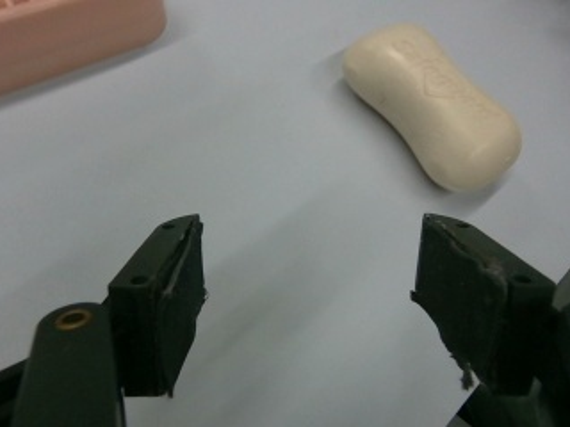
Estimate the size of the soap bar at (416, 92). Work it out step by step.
Real size ≈ 9.2 cm
Opposite edges: (361, 37), (500, 176)
Size in the image = √((500 - 361)² + (176 - 37)²) = 197 px
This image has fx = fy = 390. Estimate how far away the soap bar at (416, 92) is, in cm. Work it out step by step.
Distance = focal length × real size / size in the image = 390 × 9.2 / 197 = 18.2 cm
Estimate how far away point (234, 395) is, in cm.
13.7
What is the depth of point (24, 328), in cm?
13.5
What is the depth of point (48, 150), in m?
0.166
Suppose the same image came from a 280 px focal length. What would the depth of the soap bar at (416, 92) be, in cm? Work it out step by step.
Distance = focal length × real size / size in the image = 280 × 9.2 / 197 = 13.1 cm
